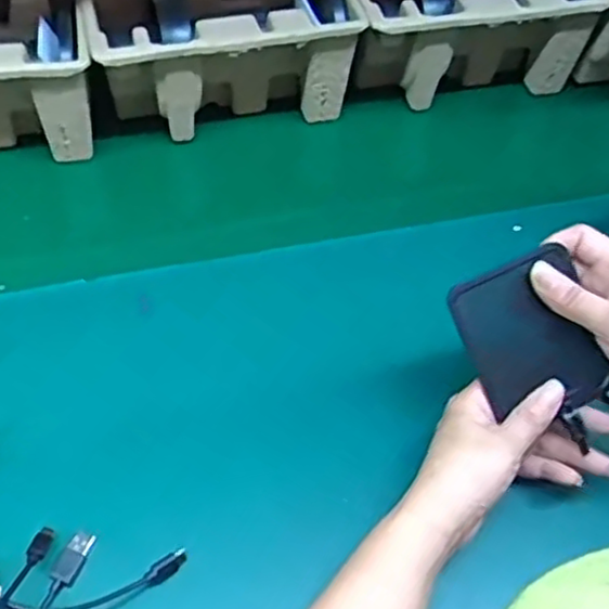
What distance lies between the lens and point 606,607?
1.031 feet

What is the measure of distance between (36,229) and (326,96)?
12.12 inches

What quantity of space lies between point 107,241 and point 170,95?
192 millimetres

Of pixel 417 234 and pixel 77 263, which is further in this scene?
pixel 77 263

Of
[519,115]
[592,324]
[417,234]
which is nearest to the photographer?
[592,324]

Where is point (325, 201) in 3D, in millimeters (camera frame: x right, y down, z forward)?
(22, -106, 753)

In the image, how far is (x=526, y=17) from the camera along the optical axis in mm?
625

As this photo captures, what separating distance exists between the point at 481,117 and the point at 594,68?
0.120 m

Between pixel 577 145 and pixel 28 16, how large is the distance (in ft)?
1.671

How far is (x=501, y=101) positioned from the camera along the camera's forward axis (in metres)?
0.700

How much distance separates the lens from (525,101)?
0.707 m

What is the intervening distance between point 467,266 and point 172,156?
301 millimetres

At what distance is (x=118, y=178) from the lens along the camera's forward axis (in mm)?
714

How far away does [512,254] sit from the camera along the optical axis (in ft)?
2.028

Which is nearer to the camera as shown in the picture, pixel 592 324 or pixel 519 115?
pixel 592 324

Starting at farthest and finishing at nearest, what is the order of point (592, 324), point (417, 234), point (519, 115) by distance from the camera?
point (519, 115)
point (417, 234)
point (592, 324)

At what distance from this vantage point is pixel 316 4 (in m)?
0.653

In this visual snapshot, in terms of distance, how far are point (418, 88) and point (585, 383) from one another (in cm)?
35.7

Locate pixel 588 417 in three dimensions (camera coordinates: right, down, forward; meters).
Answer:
(0.169, 0.067, 0.442)

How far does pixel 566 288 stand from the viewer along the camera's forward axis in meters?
0.429

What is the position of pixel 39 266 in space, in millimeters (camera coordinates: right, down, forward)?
(-265, -39, 739)

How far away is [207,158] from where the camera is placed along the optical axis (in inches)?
28.22
